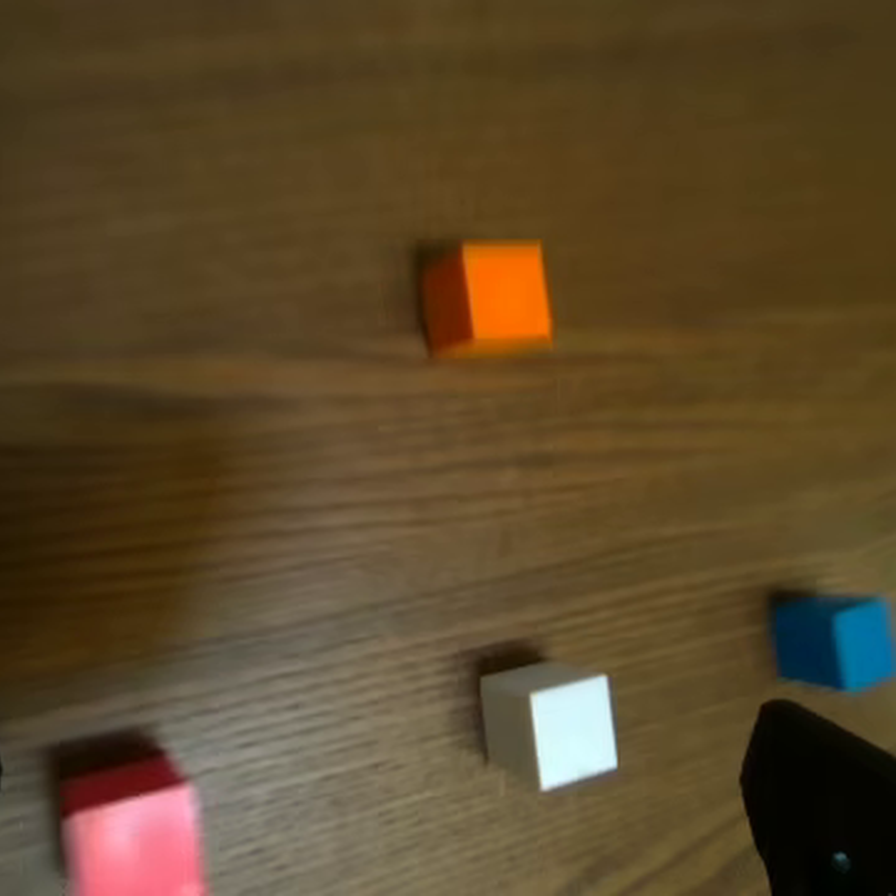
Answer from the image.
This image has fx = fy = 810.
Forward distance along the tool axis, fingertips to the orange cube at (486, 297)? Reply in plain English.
The orange cube at (486, 297) lies ahead of the gripper tips, along the gripper axis, by 148 mm.

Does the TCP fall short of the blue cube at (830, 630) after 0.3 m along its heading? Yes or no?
No.

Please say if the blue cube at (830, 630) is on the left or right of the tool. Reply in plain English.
Relative to the gripper, the blue cube at (830, 630) is on the right.

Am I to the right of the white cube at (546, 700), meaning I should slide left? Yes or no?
No.

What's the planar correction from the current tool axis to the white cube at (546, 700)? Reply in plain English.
In the end effector's frame, pointing the fingers straight at the white cube at (546, 700) calls for a shift of 43 mm to the right and 82 mm down.

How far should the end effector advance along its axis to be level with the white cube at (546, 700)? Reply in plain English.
The axial distance from the jaws to the white cube at (546, 700) is 95 mm.

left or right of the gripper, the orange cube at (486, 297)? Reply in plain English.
To center on the orange cube at (486, 297), the arm must translate right.

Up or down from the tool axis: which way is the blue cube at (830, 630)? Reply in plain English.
In the gripper's frame, the vertical direction toward the blue cube at (830, 630) is down.

